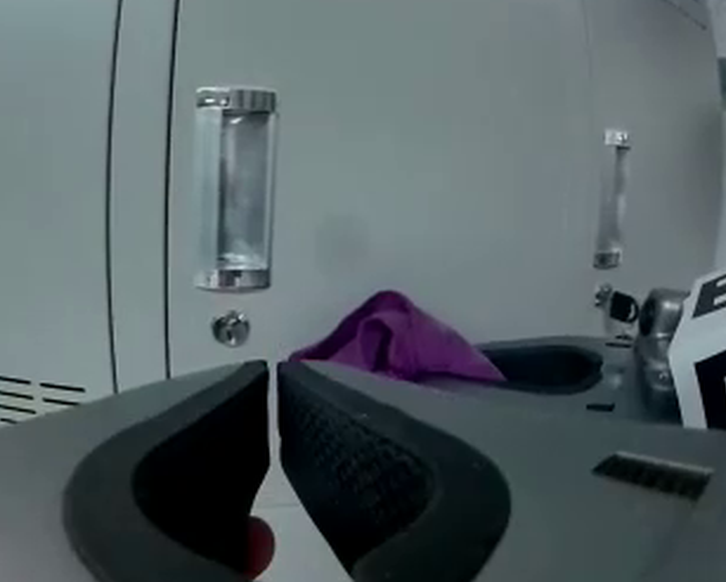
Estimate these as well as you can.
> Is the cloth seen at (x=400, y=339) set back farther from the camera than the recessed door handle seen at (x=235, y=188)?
Yep
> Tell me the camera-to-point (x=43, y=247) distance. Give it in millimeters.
138
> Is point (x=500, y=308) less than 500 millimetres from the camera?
Yep
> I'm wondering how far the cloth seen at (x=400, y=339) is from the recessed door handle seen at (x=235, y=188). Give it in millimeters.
119
